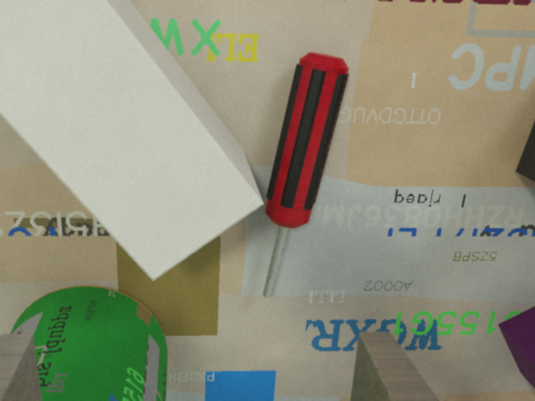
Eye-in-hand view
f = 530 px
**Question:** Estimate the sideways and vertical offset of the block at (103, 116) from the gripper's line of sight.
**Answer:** left: 2.7 cm, up: 4.5 cm

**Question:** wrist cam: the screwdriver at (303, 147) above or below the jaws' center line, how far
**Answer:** up: 2.3 cm

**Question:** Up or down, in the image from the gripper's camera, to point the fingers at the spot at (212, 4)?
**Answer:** up

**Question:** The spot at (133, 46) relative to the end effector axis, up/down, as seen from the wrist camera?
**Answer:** up: 6.5 cm

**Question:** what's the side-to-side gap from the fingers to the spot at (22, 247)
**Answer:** left: 7.8 cm

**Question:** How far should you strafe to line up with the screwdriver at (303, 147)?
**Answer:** right: 4.1 cm

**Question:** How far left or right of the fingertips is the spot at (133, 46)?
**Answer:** left: 1.7 cm

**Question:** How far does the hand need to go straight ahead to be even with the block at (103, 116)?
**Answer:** 5.8 cm

